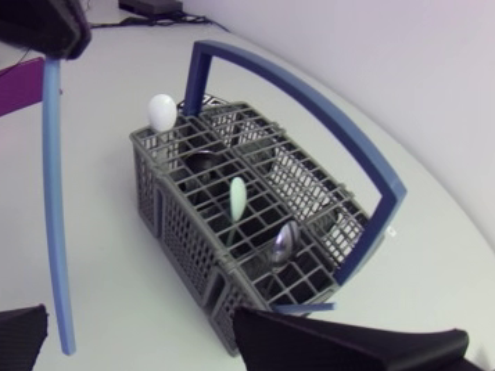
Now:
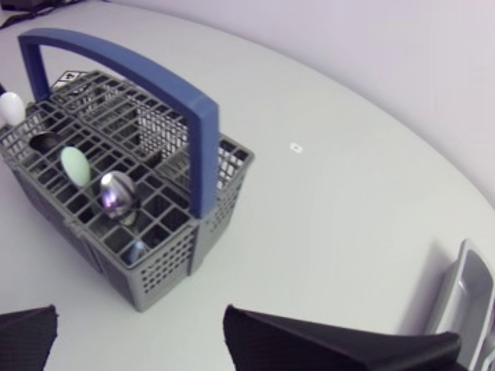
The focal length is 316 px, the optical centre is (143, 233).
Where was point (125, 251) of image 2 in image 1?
[274, 300]
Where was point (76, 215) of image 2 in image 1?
[229, 249]
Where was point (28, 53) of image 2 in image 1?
[199, 62]
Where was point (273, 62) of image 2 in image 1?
[380, 140]
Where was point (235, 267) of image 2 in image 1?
hidden
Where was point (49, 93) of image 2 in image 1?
[199, 110]
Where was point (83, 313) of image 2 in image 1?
[174, 343]
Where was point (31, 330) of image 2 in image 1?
on the gripper
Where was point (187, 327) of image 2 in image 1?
out of view
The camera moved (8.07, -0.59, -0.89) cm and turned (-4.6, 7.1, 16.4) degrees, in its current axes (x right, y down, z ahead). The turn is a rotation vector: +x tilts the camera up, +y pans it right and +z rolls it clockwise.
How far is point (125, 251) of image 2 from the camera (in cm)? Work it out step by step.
Same point in image 1: (274, 300)
Lens distortion: too large to triangulate
Estimated depth ≈ 21.4 cm
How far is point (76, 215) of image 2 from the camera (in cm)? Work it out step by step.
Same point in image 1: (229, 249)
Lens distortion: small
Without the rotation = (229, 249) rotated by (4.6, -7.1, -16.4) degrees = (186, 205)
Parallax in x = 186 - 76 = 110 px
Pixels from centre = 186 - 143 = 43 px
Depth = (focal length · move right - pixels from centre · move ahead) / parallax = (316 · 8.07 - 43 · (-0.89)) / 110 = (2550.12 - (-38.27)) / 110 = 2588.39 / 110 = 23.5 cm
